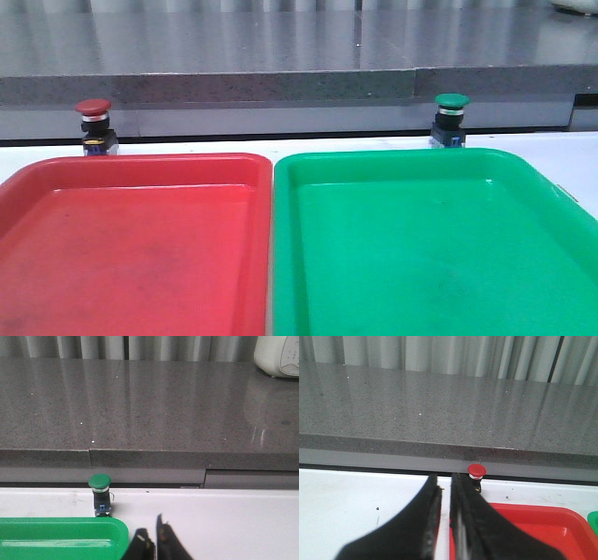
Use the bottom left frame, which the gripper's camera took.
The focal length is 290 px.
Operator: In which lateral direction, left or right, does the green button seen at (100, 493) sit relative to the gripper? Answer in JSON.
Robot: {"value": "left"}
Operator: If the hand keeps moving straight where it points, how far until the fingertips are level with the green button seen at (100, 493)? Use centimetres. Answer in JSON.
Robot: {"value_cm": 34.7}
